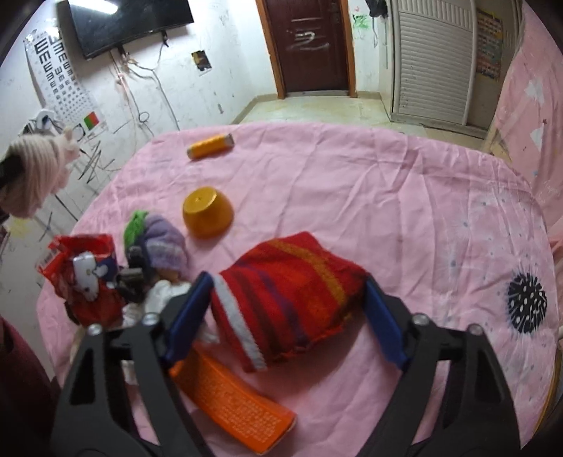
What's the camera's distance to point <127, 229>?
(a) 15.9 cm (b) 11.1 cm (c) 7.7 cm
(b) 11.1 cm
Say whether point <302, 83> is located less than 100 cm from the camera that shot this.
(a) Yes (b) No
(b) No
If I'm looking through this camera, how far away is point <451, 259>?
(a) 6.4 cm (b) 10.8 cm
(b) 10.8 cm
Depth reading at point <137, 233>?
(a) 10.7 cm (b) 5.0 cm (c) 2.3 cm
(a) 10.7 cm
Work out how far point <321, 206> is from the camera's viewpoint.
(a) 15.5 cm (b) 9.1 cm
(a) 15.5 cm
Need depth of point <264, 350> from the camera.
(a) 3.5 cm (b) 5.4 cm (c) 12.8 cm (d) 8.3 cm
(d) 8.3 cm
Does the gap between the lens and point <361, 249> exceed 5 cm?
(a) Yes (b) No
(a) Yes
